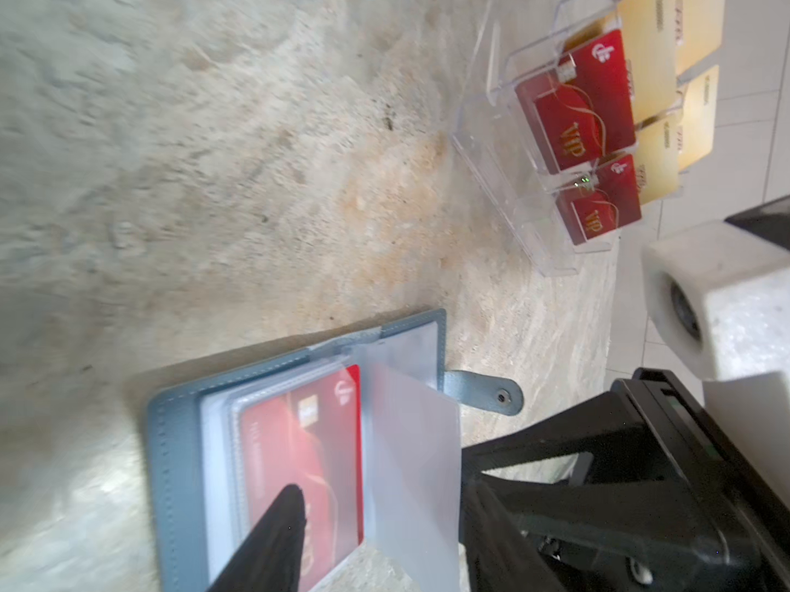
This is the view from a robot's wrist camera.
The gripper's remaining advance to be level with the red VIP credit card located at x=578, y=112 is 18.6cm.
The lateral move that lines the hand up with the red VIP credit card located at x=578, y=112 is 12.5cm right.
Viewed through the wrist-mounted camera, the red VIP credit card located at x=578, y=112 is displaced vertically from the gripper's boresight by 7.9cm up.
